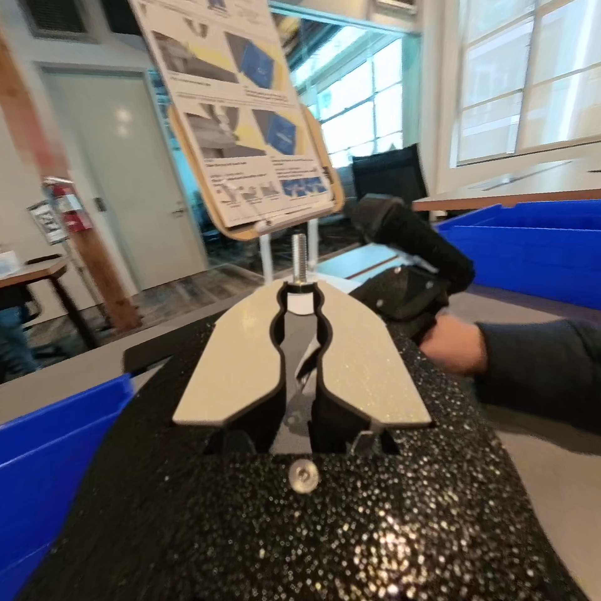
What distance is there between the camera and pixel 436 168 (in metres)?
3.97

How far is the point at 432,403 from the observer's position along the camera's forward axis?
0.07 m

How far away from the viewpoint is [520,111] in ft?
10.00

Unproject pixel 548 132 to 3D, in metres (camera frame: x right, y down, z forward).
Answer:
(2.882, -1.957, 2.933)

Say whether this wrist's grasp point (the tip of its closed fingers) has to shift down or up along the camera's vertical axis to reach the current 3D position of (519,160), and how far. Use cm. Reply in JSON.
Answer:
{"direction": "up", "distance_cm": 175.5}

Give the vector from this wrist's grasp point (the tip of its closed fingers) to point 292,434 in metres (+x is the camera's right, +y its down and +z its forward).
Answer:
(-0.008, 0.136, 0.095)

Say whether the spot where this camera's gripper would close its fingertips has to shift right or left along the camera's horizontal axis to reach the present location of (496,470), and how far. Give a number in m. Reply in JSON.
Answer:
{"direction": "right", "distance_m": 0.042}

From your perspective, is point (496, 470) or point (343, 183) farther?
point (343, 183)

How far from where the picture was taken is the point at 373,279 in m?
0.25

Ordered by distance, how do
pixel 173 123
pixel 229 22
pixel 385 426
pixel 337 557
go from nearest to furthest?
pixel 337 557
pixel 385 426
pixel 173 123
pixel 229 22

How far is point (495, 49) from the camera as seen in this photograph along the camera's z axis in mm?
3027

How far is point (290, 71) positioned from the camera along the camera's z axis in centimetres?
431.5

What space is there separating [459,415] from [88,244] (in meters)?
2.54

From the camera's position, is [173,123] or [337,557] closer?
[337,557]

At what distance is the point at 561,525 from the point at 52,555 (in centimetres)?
24.4

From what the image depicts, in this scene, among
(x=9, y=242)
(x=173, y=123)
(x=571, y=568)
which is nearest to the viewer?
(x=571, y=568)

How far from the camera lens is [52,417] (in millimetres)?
175

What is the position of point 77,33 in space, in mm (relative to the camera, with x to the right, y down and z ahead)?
(-2232, -2670, 2523)

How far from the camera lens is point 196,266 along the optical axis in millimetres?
3752

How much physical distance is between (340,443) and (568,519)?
14.3 cm

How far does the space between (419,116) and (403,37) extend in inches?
38.71

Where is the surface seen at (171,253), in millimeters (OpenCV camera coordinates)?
(-1805, -661, 3517)

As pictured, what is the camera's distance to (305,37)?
373.6 cm

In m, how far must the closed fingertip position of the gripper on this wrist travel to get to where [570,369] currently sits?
0.22

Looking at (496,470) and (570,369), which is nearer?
(496,470)

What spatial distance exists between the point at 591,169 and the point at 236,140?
1209 millimetres

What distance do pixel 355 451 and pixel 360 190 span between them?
1.65 m
